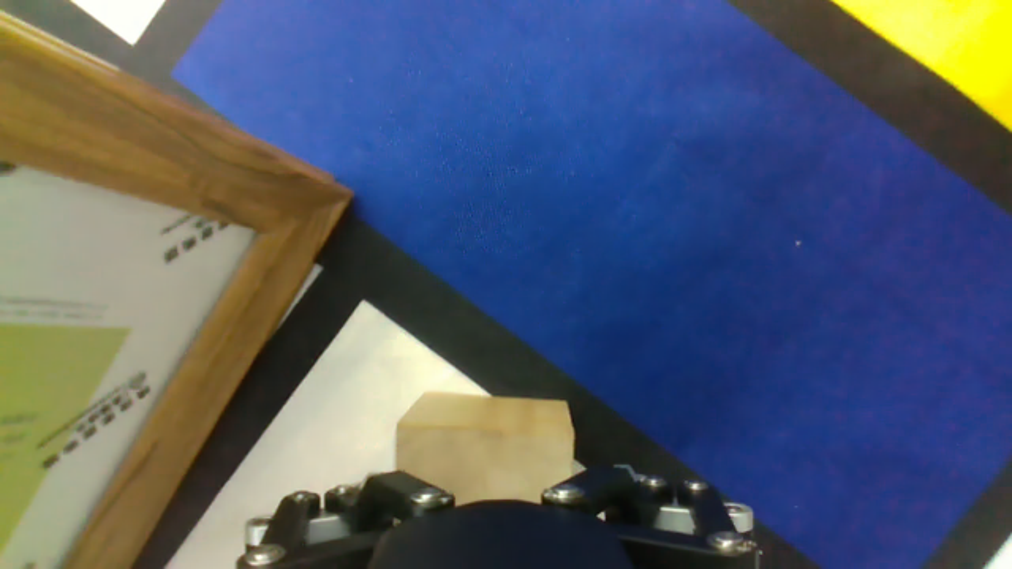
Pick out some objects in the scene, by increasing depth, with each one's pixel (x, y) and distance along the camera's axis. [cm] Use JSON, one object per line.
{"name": "wooden picture frame", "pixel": [67, 113], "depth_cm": 16.7}
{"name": "white paper sheet", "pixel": [339, 425], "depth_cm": 29.8}

